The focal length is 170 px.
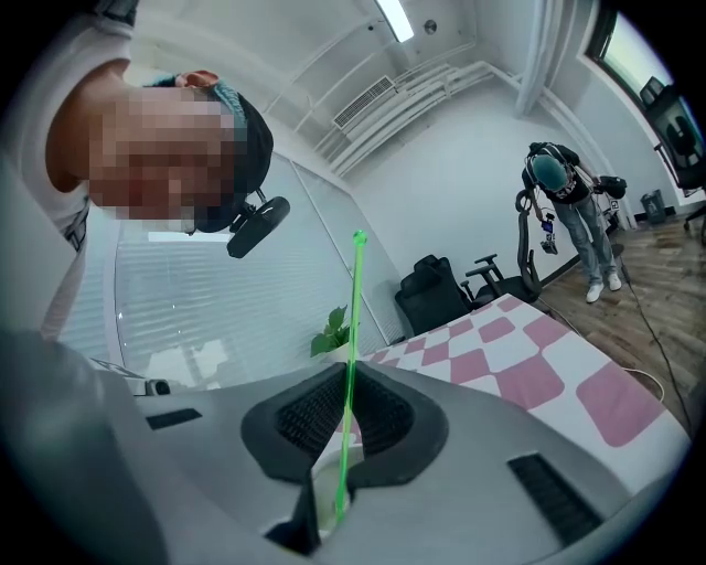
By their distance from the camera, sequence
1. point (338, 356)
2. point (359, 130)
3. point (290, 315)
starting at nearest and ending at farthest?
point (338, 356), point (290, 315), point (359, 130)

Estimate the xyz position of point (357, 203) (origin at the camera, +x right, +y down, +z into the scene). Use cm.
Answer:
(9.7, -116.1, 246.9)

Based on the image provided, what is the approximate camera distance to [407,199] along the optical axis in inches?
83.09

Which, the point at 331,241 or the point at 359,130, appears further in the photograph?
the point at 359,130

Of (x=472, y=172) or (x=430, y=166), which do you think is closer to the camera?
(x=472, y=172)

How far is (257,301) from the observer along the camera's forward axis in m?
0.539

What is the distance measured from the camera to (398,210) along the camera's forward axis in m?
2.188

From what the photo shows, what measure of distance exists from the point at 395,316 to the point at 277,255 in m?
0.997

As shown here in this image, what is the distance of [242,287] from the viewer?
0.517 m

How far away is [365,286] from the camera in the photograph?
1.178 metres

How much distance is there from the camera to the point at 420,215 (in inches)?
80.61

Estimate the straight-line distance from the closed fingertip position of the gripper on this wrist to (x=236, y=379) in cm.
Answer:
46.3

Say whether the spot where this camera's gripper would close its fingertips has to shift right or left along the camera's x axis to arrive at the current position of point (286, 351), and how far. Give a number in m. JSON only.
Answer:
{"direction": "left", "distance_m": 0.217}

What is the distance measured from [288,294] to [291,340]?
189 mm

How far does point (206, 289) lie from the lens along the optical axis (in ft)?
1.371

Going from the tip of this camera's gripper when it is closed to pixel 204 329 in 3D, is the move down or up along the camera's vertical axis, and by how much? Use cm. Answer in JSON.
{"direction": "down", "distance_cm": 8.9}

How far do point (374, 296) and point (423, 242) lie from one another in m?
1.294

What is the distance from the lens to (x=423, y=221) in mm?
2040

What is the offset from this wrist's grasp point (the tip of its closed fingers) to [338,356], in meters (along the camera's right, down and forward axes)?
(-0.034, 0.182, 0.365)

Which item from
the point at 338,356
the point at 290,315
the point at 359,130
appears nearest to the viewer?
the point at 338,356

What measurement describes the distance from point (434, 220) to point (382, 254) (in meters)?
0.855

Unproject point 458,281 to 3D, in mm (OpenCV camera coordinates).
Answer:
(1322, 45, 1871)

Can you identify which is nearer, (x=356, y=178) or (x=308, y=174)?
(x=308, y=174)

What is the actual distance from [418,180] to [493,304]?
2221 millimetres

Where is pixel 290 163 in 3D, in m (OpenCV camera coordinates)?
(-0.555, -1.042, 1.300)

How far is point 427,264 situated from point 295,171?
1.768 m

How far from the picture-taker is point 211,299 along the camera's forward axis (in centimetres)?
41.7
